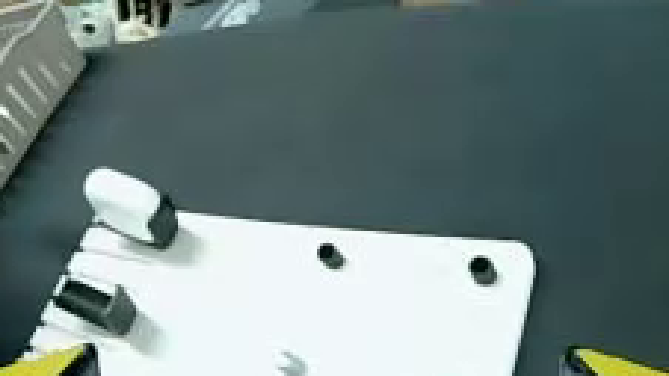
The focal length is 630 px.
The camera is 26 cm above the tabletop.
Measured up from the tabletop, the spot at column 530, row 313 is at 0 cm.
